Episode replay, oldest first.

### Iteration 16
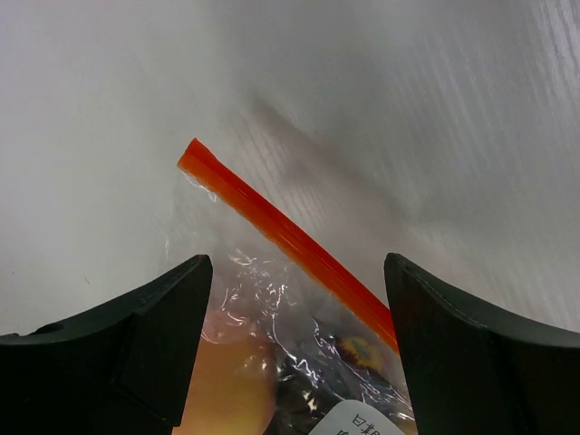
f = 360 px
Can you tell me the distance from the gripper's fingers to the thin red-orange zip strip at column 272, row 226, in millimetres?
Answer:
22

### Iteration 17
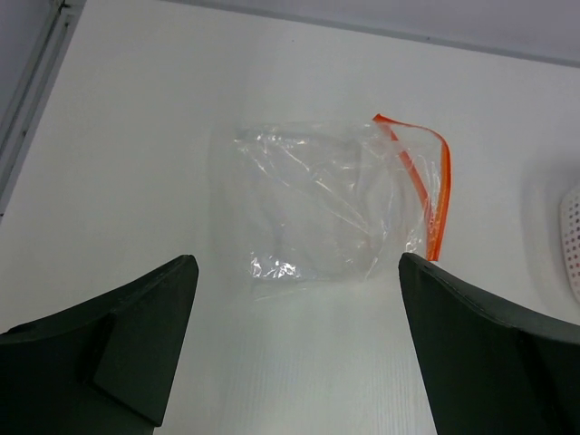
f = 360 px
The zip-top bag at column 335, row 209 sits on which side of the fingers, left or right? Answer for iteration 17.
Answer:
right
